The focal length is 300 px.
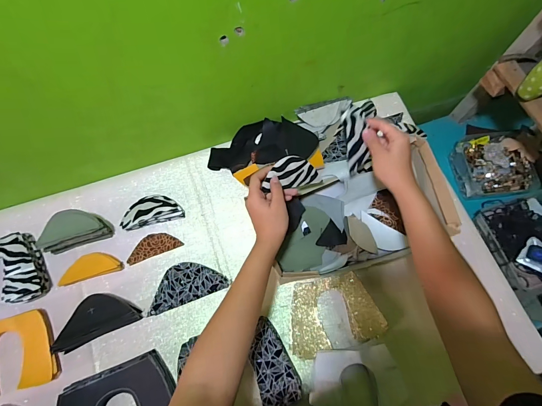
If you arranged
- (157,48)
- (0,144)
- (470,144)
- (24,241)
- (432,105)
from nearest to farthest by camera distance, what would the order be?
(157,48)
(0,144)
(24,241)
(470,144)
(432,105)

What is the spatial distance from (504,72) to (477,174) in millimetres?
234

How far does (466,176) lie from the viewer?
0.755 meters

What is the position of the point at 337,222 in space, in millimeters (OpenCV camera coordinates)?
(134, 39, 601)

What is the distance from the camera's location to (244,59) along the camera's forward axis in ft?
1.594

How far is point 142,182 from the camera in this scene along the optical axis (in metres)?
0.654

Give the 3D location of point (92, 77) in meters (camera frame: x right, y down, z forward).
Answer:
(-0.246, -0.173, 0.416)

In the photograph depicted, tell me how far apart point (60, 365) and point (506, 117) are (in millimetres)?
1236

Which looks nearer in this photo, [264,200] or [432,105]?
[264,200]

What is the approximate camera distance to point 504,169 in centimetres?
73.1

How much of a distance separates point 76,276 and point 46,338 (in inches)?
4.47

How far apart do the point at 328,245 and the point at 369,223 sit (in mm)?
90

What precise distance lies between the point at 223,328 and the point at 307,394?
25.9 centimetres

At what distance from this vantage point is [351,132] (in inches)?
18.05

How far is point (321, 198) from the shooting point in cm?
59.9

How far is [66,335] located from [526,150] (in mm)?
1079

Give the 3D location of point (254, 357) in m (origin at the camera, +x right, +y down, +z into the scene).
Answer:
(-0.029, 0.268, 0.523)

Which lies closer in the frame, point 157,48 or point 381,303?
point 157,48

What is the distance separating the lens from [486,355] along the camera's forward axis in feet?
1.036

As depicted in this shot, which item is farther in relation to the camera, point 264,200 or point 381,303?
point 381,303

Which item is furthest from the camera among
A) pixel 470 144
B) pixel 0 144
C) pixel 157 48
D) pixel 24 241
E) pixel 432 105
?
pixel 432 105

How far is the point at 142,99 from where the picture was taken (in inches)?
18.02

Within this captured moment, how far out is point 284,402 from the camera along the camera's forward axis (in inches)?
19.73
